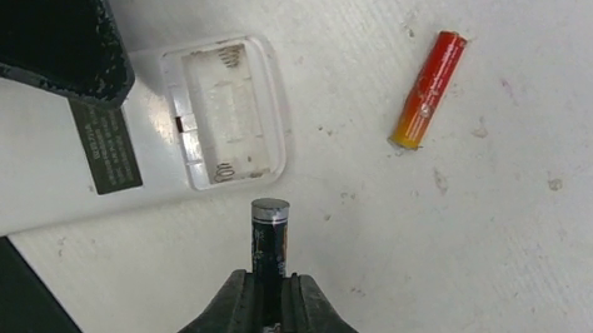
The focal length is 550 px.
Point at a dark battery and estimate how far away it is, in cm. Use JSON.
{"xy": [268, 208], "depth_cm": 14.0}
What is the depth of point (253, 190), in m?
0.210
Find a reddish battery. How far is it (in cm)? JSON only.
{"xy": [434, 78], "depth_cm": 19.0}
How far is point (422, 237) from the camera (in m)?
0.215
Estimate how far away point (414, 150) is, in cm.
20.6
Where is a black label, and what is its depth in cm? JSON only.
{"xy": [99, 122], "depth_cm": 18.6}
